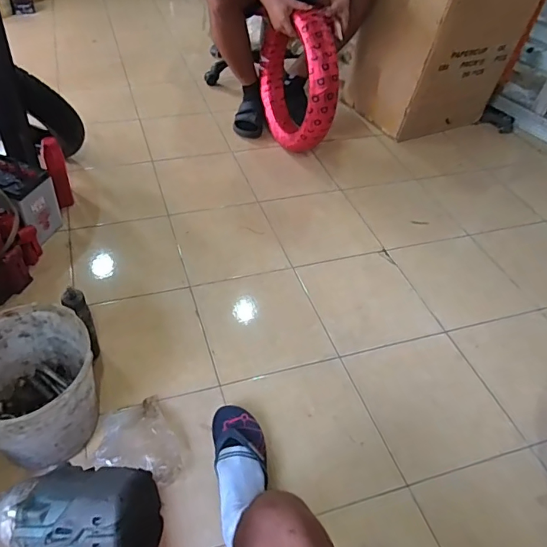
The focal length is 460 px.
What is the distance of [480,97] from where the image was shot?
72.01 inches

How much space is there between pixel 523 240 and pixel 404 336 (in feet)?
2.079

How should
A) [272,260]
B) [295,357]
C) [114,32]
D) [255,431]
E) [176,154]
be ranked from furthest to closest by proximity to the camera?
[114,32], [176,154], [272,260], [295,357], [255,431]

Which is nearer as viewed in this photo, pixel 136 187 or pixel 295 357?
pixel 295 357

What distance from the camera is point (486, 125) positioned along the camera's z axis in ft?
6.287

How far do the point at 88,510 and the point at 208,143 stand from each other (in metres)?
1.497

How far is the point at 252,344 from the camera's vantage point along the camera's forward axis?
3.734 ft

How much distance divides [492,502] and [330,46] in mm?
1183

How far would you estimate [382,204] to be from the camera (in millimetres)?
1551

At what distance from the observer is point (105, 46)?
6.861 ft

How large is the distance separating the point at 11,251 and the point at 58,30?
163.3 cm

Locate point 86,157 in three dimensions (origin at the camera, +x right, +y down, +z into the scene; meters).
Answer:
(-0.641, -0.398, 1.502)

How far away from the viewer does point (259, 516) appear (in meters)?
0.434

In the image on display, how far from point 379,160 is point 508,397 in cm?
89.5

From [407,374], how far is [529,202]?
0.918 m

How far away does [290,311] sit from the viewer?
1215 mm

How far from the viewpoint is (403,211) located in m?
1.537

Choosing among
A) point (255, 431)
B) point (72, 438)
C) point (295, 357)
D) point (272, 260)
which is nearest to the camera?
point (72, 438)

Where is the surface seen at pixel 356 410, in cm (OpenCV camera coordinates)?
(17.6, 29.5, 105.6)

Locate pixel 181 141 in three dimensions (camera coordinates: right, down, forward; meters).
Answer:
(-0.340, -0.485, 1.645)

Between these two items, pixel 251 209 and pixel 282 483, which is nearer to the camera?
pixel 282 483

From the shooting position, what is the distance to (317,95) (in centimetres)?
138.5

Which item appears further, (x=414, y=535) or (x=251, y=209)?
(x=251, y=209)
